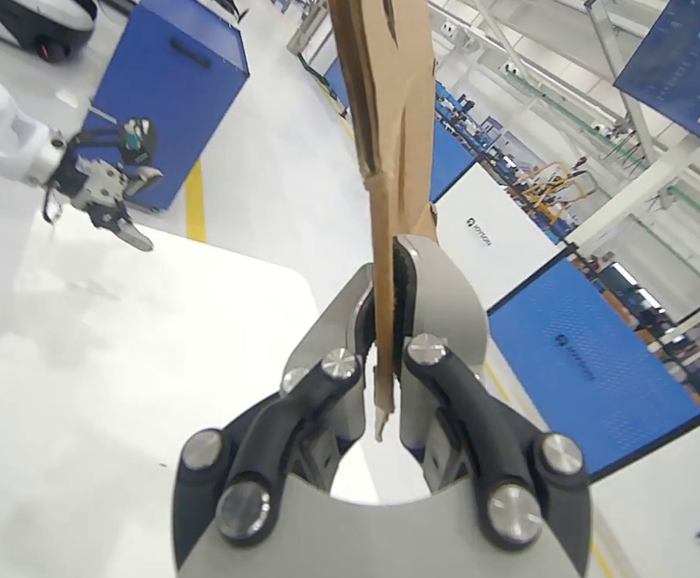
[request] What's the distance to the surface at column 79, row 46 from the camera position?
a: 130cm
b: 206cm
[reply] b
[request] The surface at column 547, row 385 — depth?
a: 646cm
b: 294cm
[reply] b
[request] Is it the case that the surface at column 258, row 262 lies farther from the camera than the surface at column 17, row 197?
a: Yes
b: No
[reply] b
[request] Could you estimate how far the surface at column 651, row 430 is from the camera?
a: 98cm
b: 234cm
c: 151cm
[reply] b
[request] The surface at column 651, row 430 is how far from the surface at column 17, row 197?
a: 367cm
b: 1439cm
c: 727cm
[reply] a
